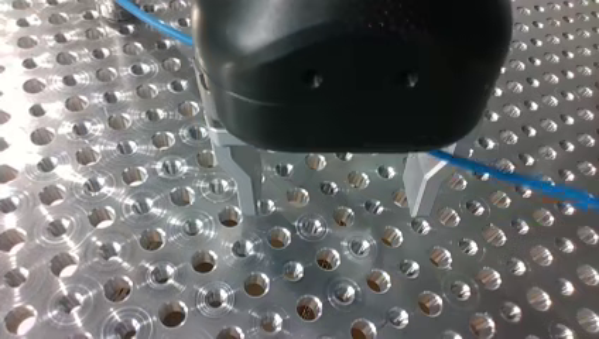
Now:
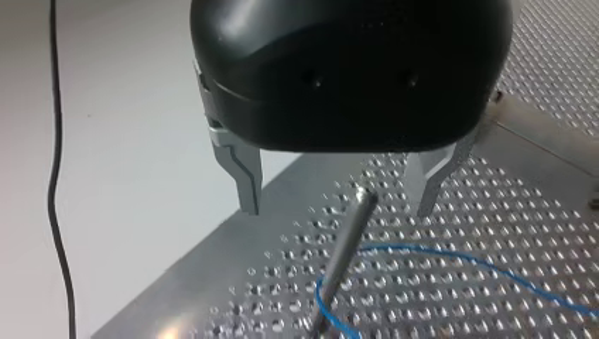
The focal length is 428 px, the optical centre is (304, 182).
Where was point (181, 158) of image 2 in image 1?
out of view
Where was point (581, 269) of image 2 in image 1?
out of view
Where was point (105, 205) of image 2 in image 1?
out of view
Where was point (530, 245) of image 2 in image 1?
out of view
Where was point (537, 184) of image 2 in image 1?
out of view
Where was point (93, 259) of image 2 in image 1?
out of view
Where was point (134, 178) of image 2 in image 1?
out of view
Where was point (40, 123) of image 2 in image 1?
out of view
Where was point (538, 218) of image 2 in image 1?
out of view
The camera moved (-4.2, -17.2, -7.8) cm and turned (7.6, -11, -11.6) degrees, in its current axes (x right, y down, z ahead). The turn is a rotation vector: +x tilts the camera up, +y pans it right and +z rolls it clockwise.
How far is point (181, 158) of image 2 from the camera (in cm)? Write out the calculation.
Same point in image 1: out of view, so can't triangulate
Estimated depth: about 40.5 cm
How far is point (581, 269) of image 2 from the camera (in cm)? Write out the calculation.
Same point in image 1: out of view, so can't triangulate
Estimated depth: about 38.0 cm
